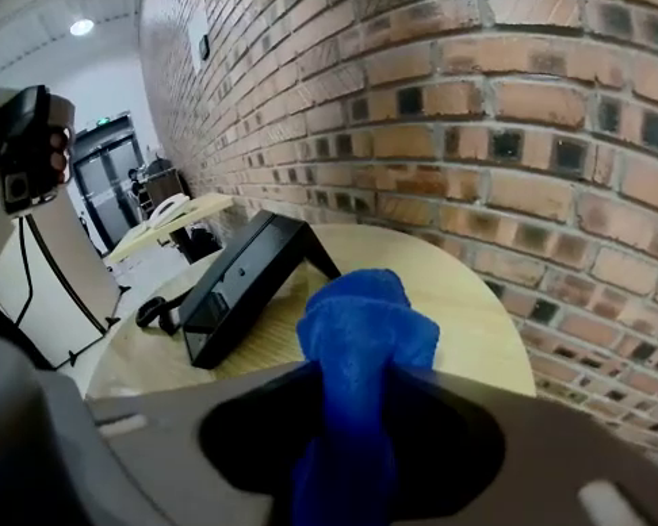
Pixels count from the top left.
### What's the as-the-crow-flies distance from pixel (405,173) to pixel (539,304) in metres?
0.321

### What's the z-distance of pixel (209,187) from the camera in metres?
1.400

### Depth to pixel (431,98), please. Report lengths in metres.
0.220

